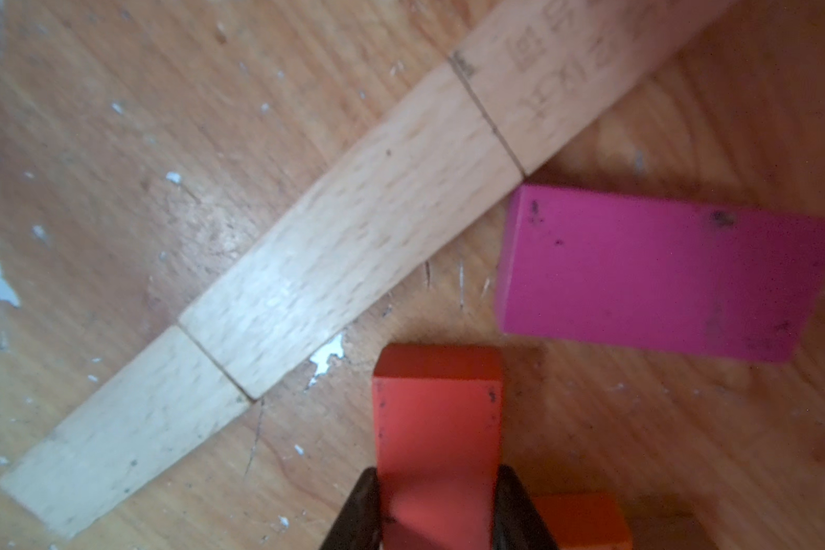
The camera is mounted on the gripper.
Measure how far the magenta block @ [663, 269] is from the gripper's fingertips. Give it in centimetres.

7.4

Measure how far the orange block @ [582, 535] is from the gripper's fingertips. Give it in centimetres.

3.8

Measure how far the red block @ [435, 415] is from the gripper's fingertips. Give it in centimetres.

2.8

